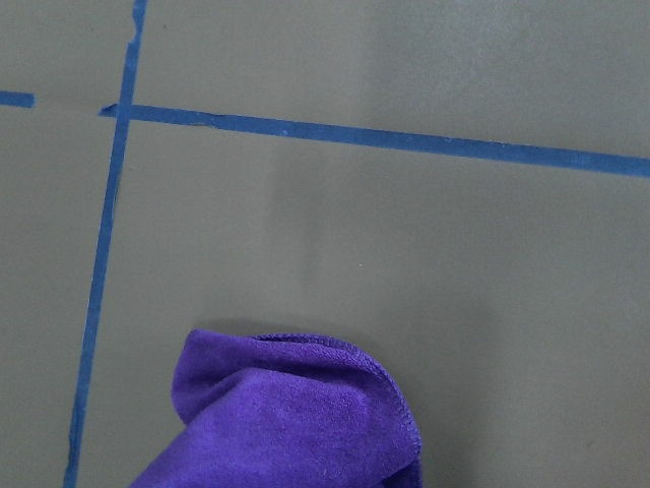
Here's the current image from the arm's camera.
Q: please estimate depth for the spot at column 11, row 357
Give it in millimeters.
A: 330
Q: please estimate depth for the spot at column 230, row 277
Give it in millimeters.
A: 297
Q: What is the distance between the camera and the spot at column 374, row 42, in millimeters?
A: 278
